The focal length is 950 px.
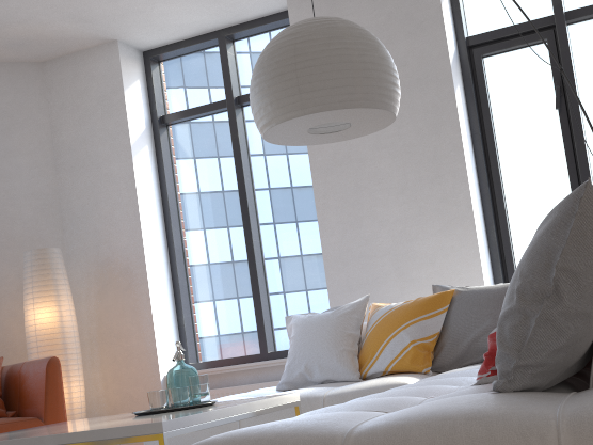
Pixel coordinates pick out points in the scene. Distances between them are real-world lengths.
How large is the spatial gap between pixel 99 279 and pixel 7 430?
166 cm

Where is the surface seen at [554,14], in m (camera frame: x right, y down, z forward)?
(1.61, -1.29, 6.04)

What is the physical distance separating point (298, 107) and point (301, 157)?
3.18 m

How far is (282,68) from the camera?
11.7 feet

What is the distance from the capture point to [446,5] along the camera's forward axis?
6114mm

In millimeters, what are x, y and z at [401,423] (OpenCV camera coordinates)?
(205, 392, 1828)

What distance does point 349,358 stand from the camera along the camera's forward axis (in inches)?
185

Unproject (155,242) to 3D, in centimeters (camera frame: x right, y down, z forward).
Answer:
(-101, 15, 676)

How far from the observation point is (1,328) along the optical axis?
6562 millimetres

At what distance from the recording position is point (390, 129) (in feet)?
19.7

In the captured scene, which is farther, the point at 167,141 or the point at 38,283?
the point at 167,141

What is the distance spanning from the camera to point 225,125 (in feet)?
22.9

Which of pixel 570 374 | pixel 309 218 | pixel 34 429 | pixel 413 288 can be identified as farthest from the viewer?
pixel 309 218

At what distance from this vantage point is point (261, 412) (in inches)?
133

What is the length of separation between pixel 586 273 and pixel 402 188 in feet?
13.0

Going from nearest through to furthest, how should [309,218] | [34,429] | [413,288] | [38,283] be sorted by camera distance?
[34,429] < [413,288] < [38,283] < [309,218]

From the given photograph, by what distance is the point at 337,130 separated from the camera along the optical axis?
408cm

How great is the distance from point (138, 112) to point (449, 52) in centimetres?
231

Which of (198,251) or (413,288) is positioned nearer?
(413,288)

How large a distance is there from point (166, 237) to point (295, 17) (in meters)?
1.83

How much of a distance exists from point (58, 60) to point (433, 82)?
9.24ft

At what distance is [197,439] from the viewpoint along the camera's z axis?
14.0 ft

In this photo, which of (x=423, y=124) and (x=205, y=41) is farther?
(x=205, y=41)
